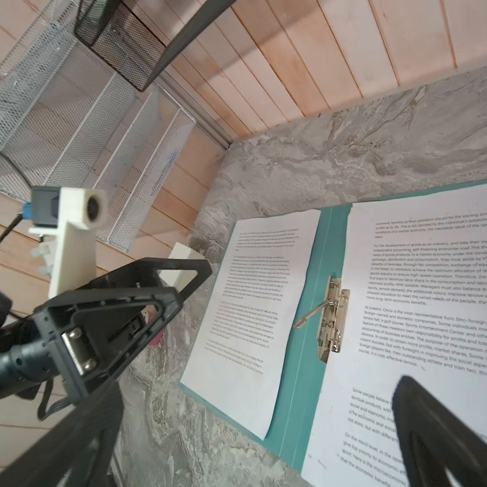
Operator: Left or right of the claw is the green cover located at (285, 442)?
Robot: right
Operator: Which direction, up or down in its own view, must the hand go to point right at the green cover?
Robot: down
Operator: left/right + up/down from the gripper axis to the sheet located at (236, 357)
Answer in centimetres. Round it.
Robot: left by 2 cm, down by 25 cm
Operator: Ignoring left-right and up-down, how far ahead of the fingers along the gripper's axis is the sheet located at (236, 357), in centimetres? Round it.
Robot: 23 cm
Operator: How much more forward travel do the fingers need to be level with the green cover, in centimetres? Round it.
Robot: 11 cm
